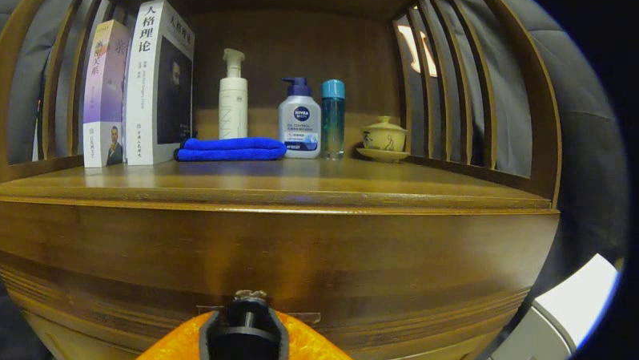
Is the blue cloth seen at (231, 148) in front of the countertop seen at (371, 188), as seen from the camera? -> no
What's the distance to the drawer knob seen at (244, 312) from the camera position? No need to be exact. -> approximately 0.12 meters
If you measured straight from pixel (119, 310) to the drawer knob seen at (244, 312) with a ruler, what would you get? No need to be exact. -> approximately 0.10 meters
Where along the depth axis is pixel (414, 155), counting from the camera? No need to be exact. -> approximately 0.47 meters
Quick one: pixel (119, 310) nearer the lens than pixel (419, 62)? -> yes
